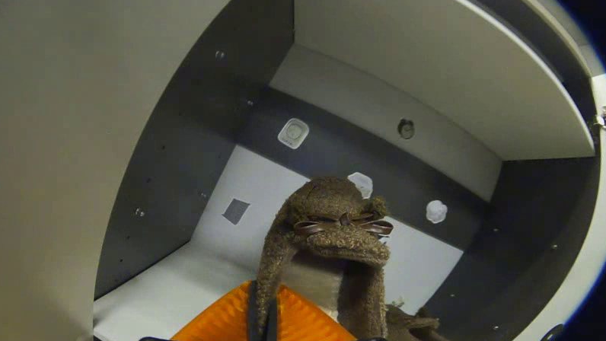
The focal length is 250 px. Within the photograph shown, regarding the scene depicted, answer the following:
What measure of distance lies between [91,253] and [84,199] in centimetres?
4.9

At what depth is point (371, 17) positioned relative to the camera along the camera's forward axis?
0.242 meters

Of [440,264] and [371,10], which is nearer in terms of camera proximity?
[371,10]

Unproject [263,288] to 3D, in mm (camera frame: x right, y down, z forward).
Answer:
(-20, 74, 118)

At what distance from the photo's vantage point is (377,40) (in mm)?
287

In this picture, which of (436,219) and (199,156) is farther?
(436,219)

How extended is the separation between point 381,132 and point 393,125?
1.06 inches

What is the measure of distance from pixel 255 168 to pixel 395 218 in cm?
25.7

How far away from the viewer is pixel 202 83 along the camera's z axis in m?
0.160

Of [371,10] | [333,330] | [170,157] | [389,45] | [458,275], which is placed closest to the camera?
[333,330]

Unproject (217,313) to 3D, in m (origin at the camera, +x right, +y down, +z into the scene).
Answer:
(-0.036, 0.075, 0.089)

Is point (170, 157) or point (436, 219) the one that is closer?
point (170, 157)

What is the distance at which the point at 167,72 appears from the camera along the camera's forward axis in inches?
3.84

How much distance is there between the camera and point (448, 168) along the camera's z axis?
389 mm

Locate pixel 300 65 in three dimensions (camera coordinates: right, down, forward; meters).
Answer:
(0.001, -0.207, 0.387)

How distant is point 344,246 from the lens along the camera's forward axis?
128 mm

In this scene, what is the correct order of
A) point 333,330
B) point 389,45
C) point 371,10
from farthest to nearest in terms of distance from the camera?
point 389,45, point 371,10, point 333,330

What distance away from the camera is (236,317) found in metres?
0.089

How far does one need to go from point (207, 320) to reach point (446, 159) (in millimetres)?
442

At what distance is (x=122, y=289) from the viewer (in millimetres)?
173

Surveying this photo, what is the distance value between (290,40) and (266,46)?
123mm

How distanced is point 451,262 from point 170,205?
0.499 metres

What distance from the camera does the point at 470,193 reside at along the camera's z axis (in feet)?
1.276
